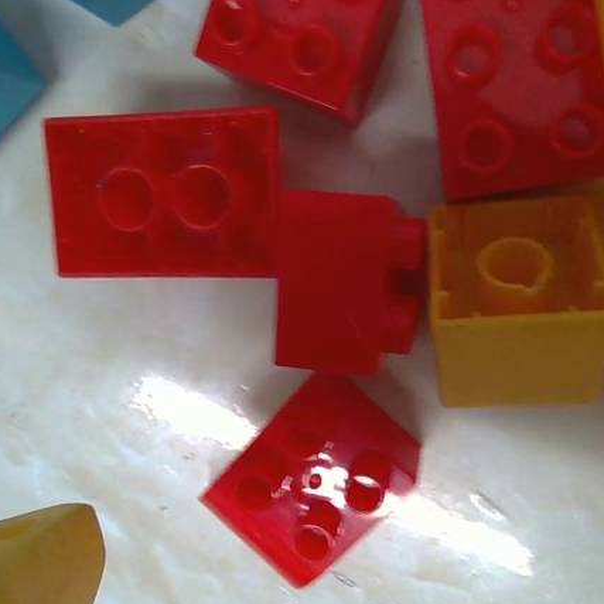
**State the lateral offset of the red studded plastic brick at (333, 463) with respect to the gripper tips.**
The side offset from the fingertips to the red studded plastic brick at (333, 463) works out to 0.2 inches left.

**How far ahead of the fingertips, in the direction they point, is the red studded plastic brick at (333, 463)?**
The red studded plastic brick at (333, 463) lies ahead of the gripper tips, along the gripper axis, by 0.9 inches.

